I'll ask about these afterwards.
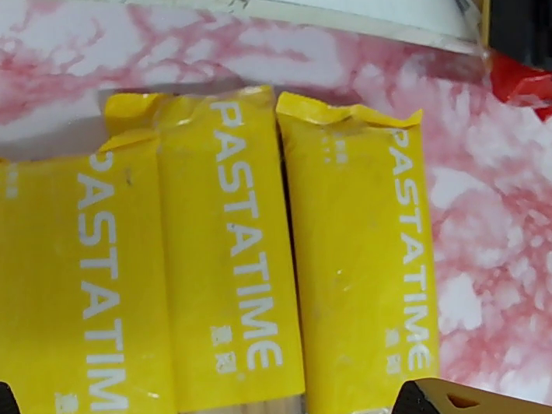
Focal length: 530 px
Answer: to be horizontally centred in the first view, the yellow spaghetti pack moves left.
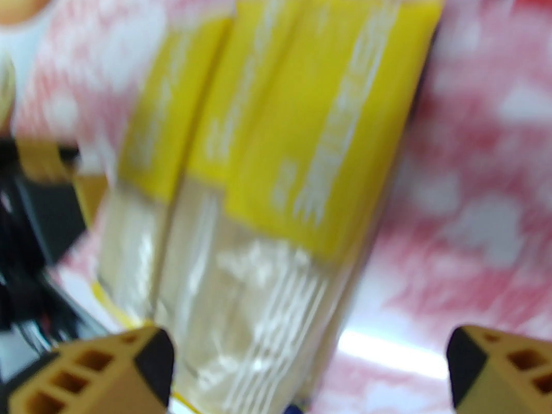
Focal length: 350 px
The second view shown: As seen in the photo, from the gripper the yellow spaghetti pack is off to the left.
